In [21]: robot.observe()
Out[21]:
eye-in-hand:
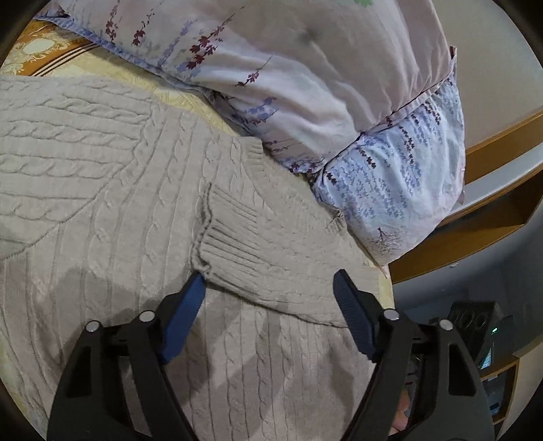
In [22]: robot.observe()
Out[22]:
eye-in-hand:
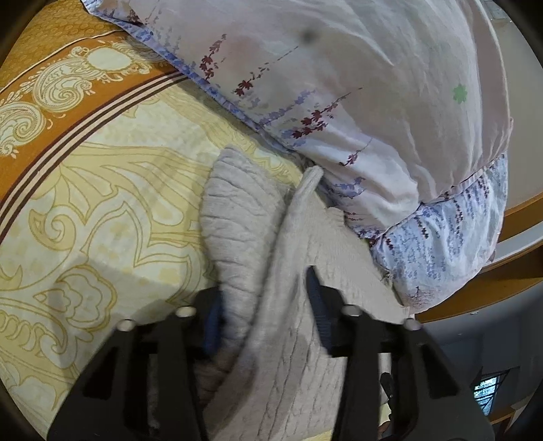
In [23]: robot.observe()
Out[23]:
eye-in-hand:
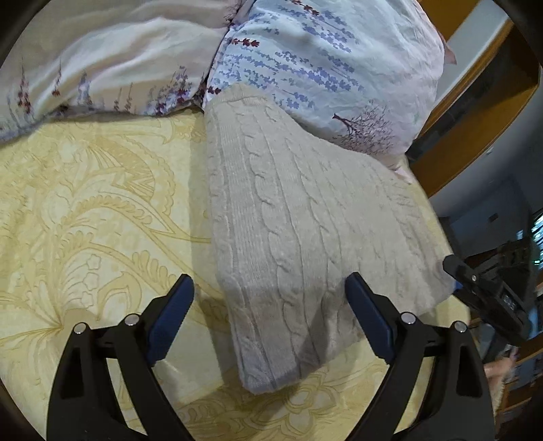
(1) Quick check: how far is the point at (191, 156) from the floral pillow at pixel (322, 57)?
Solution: 18.2 centimeters
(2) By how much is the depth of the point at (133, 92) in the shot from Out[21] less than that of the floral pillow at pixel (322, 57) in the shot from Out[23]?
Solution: 6.6 centimeters
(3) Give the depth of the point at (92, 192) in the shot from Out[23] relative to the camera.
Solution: 11.9 centimeters
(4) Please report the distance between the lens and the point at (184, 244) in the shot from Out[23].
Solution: 13.7 centimeters
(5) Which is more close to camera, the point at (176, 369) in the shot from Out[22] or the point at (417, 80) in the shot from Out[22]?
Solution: The point at (176, 369) in the shot from Out[22]
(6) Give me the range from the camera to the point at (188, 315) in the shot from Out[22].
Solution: 7.2 centimeters
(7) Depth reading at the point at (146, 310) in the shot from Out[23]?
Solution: 7.2 centimeters
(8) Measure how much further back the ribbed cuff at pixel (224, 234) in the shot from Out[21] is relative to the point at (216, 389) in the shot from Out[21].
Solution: 5.4 centimeters
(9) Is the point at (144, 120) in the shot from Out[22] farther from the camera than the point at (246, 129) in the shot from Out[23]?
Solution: No
